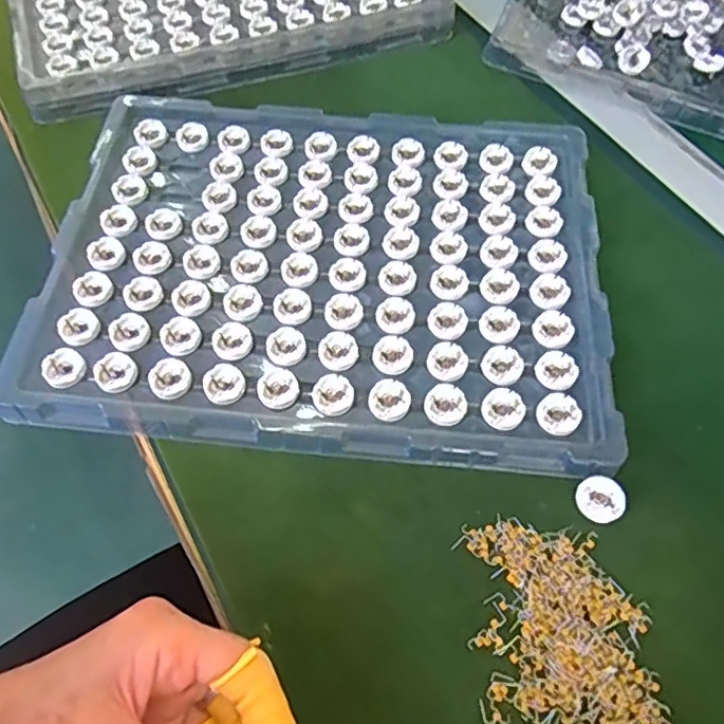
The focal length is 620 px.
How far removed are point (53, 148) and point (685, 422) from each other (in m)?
0.482

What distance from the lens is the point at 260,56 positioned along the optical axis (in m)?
0.482

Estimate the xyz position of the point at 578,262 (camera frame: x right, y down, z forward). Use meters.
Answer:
(0.138, -0.063, 0.398)

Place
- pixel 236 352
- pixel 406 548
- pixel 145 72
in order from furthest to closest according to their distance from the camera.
pixel 145 72 > pixel 236 352 > pixel 406 548

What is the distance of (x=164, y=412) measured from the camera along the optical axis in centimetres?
33.6

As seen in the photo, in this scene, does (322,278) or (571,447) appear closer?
(571,447)

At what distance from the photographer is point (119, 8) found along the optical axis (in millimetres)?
492

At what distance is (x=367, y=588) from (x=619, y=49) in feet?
1.548

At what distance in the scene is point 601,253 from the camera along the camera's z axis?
0.400 metres

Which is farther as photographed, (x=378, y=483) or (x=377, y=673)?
(x=378, y=483)

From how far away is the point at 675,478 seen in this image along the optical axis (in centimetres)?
34.7

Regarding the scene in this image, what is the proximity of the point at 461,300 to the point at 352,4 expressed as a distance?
295 millimetres

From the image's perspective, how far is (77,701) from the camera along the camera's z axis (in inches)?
8.38

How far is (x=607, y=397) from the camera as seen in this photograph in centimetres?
35.2

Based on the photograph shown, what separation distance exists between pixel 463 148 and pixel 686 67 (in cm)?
23.2

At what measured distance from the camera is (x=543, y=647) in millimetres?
300

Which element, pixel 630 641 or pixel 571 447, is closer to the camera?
pixel 630 641

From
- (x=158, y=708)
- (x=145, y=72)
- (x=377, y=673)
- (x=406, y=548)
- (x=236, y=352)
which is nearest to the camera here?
(x=158, y=708)

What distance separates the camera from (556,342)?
0.372 m

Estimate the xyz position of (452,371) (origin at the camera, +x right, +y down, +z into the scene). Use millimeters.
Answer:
(52, 5, 361)

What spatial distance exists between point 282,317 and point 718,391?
26.1 centimetres

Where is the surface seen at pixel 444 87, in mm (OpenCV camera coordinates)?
(68, -226, 507)

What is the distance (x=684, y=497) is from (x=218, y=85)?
424mm
